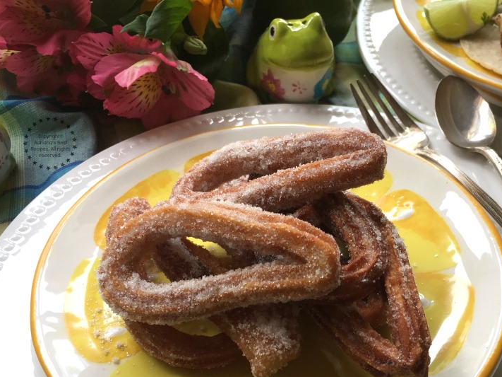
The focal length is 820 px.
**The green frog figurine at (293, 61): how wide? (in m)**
0.05

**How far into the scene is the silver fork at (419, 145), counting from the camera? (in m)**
0.44

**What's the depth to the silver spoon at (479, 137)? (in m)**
0.44

